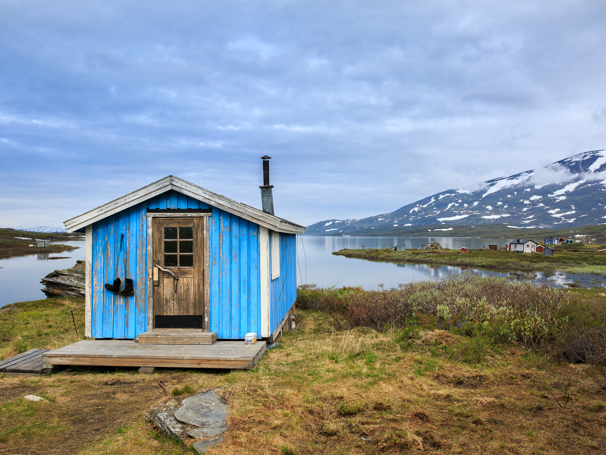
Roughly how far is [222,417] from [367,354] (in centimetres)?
372

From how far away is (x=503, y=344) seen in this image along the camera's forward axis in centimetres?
760

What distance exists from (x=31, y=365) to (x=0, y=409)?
2.05 meters

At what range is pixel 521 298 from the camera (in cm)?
911

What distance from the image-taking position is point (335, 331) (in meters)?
10.5

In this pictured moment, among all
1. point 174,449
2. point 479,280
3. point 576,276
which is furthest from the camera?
point 576,276

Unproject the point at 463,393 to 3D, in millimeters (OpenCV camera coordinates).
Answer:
(2264, 2342, 5518)

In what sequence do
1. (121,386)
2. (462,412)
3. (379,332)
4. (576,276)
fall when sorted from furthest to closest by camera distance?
(576,276), (379,332), (121,386), (462,412)

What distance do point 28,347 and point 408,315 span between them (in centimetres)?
911

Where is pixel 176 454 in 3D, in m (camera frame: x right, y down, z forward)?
(-1.25, 2.24, 3.86)

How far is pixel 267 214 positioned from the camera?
7.57m

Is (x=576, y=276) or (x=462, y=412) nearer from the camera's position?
(x=462, y=412)

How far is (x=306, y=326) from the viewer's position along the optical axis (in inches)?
450

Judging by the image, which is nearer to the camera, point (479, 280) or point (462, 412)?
point (462, 412)

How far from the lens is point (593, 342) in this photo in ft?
20.6

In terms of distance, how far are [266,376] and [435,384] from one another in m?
2.57

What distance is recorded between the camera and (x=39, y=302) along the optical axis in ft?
50.3

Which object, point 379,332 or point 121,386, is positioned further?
point 379,332

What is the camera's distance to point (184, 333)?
303 inches

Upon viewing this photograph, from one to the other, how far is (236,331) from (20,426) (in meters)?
3.80

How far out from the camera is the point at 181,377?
639 cm

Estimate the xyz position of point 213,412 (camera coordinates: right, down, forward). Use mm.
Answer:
(-1040, 2149, 4531)

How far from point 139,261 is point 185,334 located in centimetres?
176
